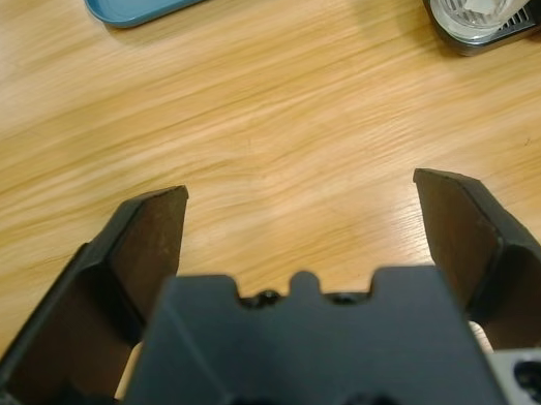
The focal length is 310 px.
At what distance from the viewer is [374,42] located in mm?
267

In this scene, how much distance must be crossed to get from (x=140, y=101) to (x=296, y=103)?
13.8 cm

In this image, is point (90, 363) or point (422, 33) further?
point (422, 33)

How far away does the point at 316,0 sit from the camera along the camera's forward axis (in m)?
0.275

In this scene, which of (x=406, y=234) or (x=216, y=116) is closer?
(x=406, y=234)

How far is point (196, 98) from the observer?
27.9 centimetres

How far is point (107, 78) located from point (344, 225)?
0.248 m

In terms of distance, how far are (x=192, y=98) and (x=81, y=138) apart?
4.12 inches

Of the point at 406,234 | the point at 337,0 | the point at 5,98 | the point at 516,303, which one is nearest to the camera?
the point at 516,303

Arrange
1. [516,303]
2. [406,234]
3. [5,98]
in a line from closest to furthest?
1. [516,303]
2. [406,234]
3. [5,98]

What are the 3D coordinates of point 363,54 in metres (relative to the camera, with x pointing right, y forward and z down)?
(0.082, 0.267, -0.131)

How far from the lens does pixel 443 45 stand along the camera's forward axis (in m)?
0.260

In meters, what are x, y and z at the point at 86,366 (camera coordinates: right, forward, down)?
(-0.042, 0.073, 0.038)

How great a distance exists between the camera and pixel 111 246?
0.263ft

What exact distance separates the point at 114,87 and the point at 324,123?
7.43 inches

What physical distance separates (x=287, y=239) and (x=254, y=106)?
0.391ft

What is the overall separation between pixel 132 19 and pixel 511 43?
333 mm

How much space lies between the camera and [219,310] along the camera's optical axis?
5.3 cm

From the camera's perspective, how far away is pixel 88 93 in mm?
289

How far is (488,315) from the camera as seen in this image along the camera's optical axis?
8.0 cm

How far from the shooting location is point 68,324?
6.9 centimetres

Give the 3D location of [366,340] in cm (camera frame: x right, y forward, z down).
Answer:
(1.5, 4.5, 2.1)

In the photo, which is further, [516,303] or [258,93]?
[258,93]
